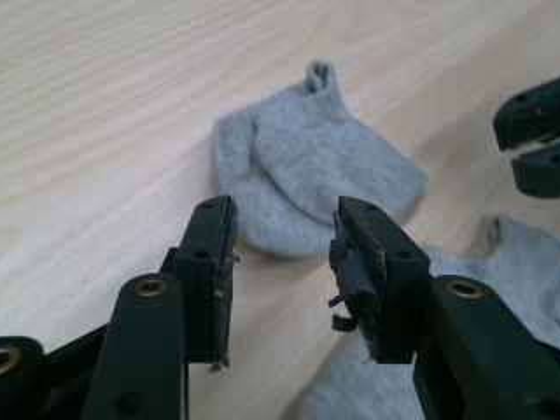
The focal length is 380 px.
| depth order the surface at (352, 46) vs the surface at (76, 37) - farther | The surface at (352, 46). |
| depth order the flat sock seen at (529, 270) vs the surface at (359, 116) - farther | The surface at (359, 116). |
| depth order the surface at (27, 357) vs the surface at (422, 237) - farther | The surface at (422, 237). |
| depth order the surface at (408, 177) vs the surface at (506, 401) - farther | The surface at (408, 177). |
| the surface at (408, 177) to the flat sock seen at (529, 270) straight line | 66 mm. |
| the surface at (422, 237) / the surface at (359, 116) distance | 72 mm. |
| the surface at (506, 401) to the surface at (27, 357) dist | 67 mm. |
